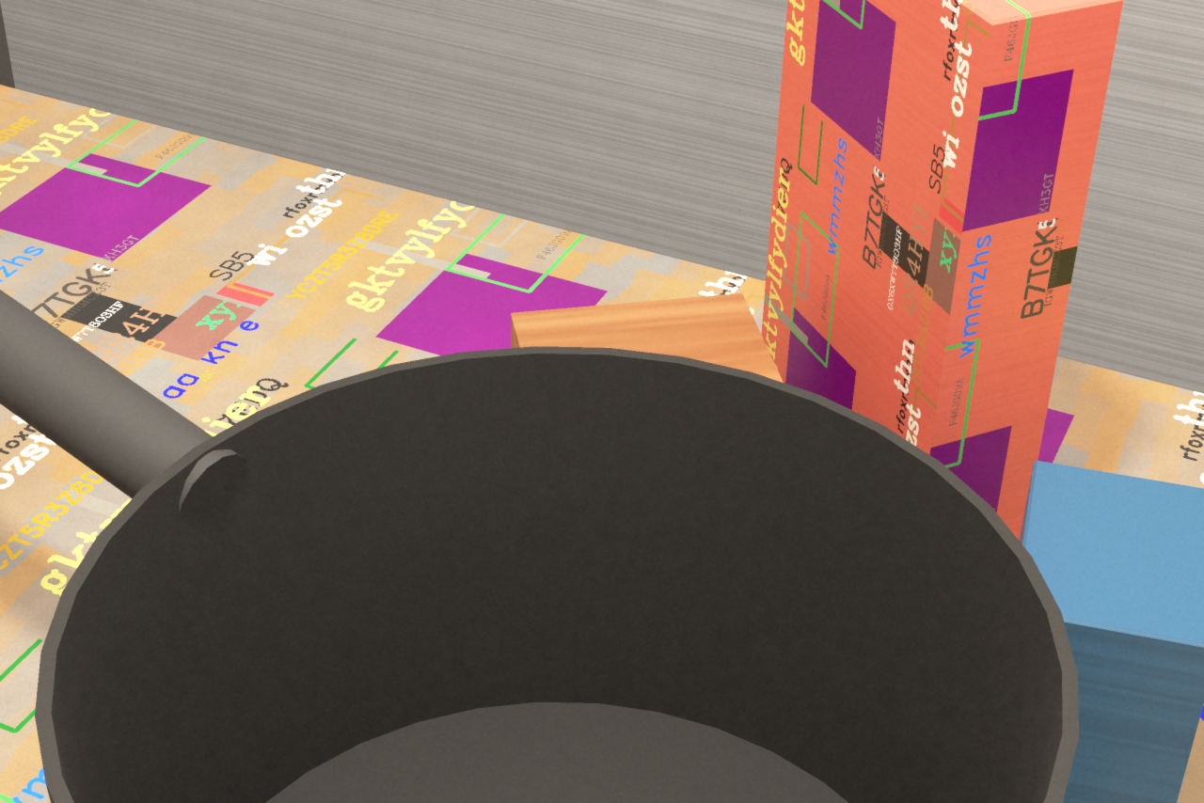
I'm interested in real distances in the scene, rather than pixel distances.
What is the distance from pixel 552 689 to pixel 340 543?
8.2 centimetres

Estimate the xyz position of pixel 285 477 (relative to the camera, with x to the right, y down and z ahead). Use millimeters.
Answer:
(-73, 17, 449)

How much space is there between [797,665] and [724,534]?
3.9 centimetres

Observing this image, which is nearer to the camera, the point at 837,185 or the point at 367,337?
the point at 837,185

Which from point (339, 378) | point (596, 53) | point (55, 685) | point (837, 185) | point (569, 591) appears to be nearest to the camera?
point (55, 685)

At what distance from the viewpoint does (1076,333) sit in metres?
0.876

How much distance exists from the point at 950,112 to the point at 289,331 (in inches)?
10.93

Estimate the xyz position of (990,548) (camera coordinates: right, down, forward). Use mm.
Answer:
(82, 31, 413)

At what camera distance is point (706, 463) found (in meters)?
0.470

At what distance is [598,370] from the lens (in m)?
0.462

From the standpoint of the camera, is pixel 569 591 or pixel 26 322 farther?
pixel 569 591

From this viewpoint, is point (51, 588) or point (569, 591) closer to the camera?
point (569, 591)

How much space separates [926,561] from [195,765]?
177 millimetres

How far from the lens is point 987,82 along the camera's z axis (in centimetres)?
46.4

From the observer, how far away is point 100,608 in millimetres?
400

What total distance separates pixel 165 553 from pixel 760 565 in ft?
0.476

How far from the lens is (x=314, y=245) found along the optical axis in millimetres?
719

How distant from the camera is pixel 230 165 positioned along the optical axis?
2.517 feet

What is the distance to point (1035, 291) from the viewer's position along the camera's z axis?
51.0cm

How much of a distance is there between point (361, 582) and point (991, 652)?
156 millimetres

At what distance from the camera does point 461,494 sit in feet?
1.570

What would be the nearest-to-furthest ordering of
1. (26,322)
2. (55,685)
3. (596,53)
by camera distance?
(55,685) → (26,322) → (596,53)

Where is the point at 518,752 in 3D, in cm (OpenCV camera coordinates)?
(-2.2, 9.1, 50.7)
